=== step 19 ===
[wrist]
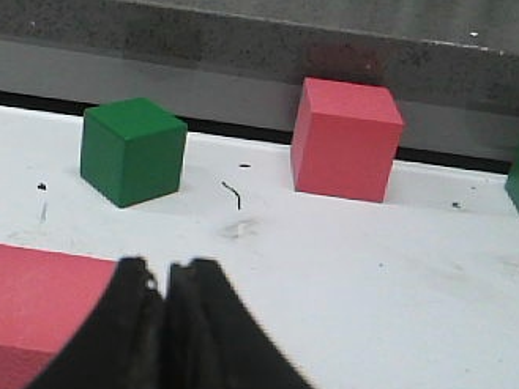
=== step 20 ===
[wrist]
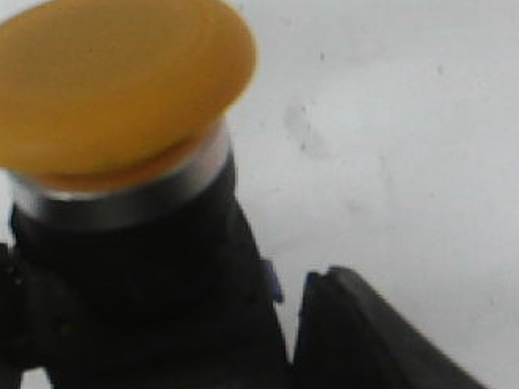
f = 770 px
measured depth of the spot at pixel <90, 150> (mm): 91
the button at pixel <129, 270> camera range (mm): 104
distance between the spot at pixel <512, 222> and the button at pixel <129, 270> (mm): 126
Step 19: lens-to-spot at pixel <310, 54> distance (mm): 555
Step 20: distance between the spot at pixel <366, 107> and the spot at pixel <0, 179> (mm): 91
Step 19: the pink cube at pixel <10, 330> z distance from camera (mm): 280
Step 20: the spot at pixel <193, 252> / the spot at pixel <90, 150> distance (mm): 23
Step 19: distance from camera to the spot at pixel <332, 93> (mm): 529
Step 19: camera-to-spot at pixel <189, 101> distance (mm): 577
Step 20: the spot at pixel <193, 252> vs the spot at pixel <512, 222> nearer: spot at pixel <193, 252>
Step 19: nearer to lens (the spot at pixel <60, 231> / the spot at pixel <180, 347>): spot at pixel <180, 347>
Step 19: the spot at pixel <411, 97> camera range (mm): 574
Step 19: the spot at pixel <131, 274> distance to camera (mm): 117
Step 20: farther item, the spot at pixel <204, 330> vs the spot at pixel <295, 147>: spot at pixel <295, 147>
